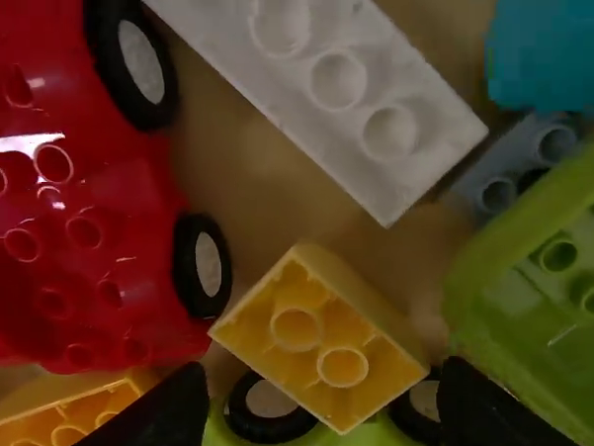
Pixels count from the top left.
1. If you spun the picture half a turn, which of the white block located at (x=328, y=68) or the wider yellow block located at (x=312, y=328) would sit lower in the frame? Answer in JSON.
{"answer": "the white block"}
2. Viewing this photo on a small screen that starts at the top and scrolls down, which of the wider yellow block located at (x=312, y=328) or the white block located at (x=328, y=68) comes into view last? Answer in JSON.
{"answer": "the wider yellow block"}
